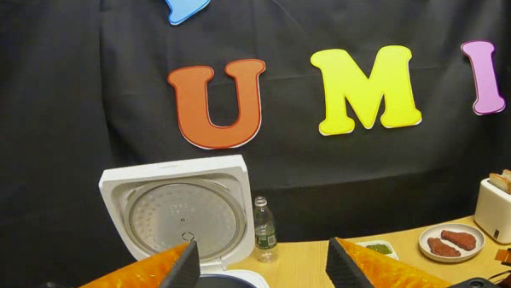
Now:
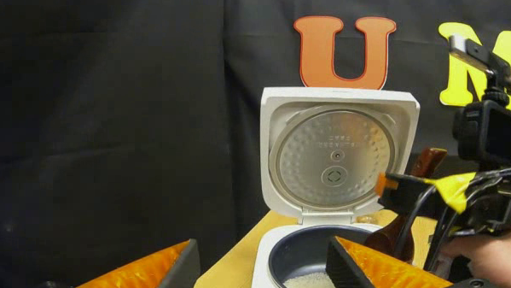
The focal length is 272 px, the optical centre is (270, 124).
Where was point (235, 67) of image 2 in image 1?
[118, 128]
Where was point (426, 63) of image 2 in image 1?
[302, 97]
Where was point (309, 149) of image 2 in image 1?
[157, 218]
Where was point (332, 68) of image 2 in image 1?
[208, 118]
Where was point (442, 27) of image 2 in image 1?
[314, 57]
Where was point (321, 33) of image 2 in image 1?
[193, 84]
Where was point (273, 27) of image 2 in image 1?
[149, 83]
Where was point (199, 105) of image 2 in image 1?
[91, 168]
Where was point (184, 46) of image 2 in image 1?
[68, 112]
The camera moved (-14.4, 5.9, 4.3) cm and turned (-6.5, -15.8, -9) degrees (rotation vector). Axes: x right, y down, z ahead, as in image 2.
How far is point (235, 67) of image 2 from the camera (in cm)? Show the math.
Same point in image 1: (118, 128)
Lens distortion: too large to triangulate
Estimated depth ~ 89.5 cm
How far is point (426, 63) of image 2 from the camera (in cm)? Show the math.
Same point in image 1: (302, 97)
Lens distortion: too large to triangulate
Estimated depth ~ 71.5 cm
